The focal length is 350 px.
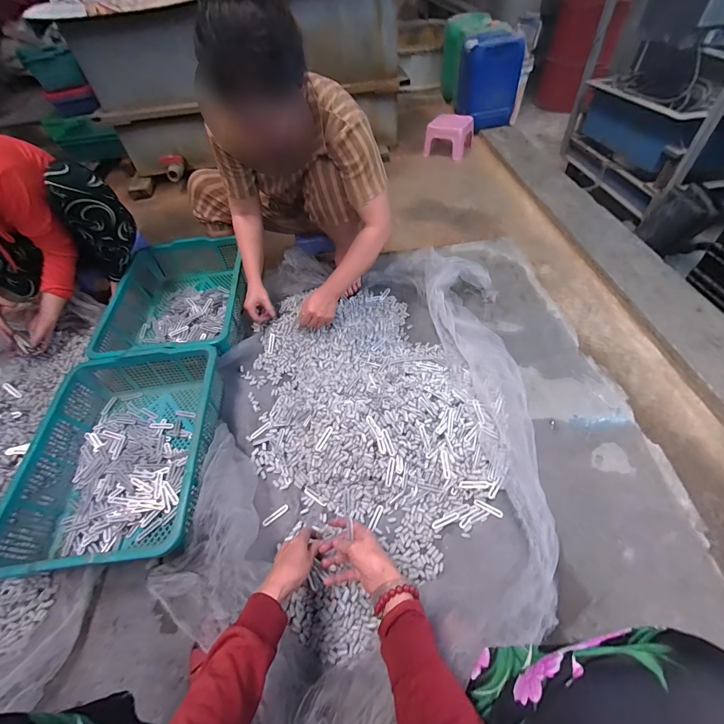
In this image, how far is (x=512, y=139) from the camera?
2.20m

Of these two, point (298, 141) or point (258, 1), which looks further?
point (298, 141)

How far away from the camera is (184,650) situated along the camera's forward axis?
0.61 metres

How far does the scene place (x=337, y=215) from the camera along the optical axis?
0.94m

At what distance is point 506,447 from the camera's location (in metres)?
0.77

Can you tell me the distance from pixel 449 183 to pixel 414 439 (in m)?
1.73

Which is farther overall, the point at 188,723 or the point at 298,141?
the point at 298,141

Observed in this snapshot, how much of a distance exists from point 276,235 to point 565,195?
4.560 ft

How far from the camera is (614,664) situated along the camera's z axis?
11.85 inches

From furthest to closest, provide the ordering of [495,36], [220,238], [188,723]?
1. [495,36]
2. [220,238]
3. [188,723]

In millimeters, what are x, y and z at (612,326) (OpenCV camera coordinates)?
(857, -123, 1176)

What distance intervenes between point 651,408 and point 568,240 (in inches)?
31.86

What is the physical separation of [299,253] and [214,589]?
1.03 m

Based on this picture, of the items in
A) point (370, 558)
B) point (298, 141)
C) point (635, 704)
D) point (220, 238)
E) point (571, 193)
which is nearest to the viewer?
point (635, 704)

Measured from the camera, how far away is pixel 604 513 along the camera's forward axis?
2.241ft

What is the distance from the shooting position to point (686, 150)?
137.0cm

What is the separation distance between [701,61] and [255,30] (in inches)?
73.72

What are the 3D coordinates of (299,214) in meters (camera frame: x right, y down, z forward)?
(-0.198, -0.469, 1.103)

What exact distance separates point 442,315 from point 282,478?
0.58 m

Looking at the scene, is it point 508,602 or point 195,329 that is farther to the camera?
point 195,329

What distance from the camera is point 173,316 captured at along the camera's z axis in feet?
3.68

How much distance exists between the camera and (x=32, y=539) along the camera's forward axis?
2.401ft

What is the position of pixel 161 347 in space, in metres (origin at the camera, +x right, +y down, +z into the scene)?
(-0.528, -0.037, 0.916)
